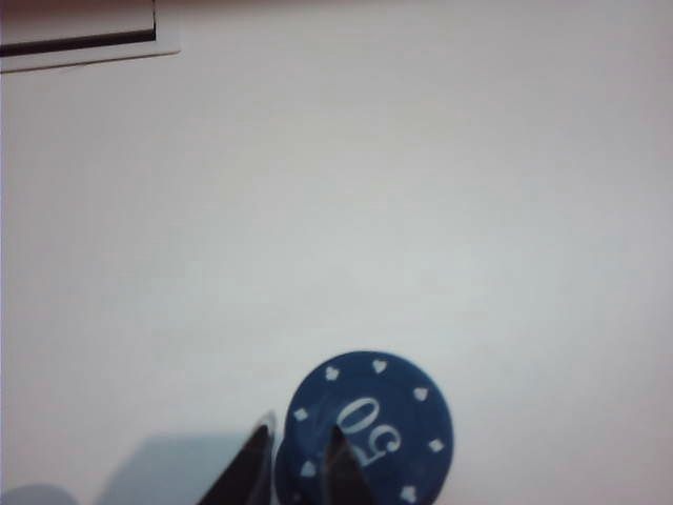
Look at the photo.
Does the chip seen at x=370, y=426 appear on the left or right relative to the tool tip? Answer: Right
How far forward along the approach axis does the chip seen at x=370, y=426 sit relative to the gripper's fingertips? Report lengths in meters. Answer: 0.015m
